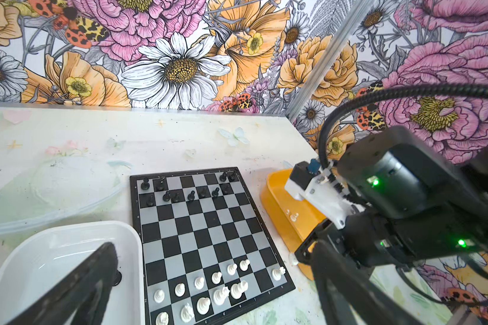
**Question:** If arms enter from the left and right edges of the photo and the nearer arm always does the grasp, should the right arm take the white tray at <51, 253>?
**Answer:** no

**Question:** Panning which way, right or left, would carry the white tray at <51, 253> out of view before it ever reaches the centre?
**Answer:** right

